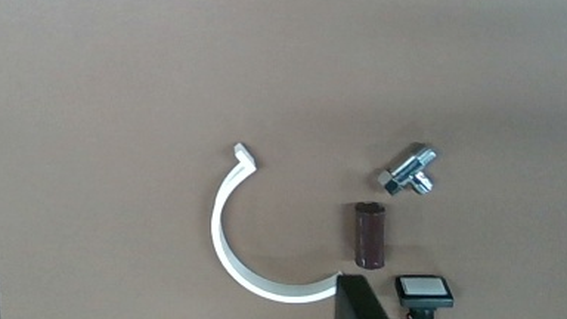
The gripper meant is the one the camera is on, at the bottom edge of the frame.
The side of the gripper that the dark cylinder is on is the right.
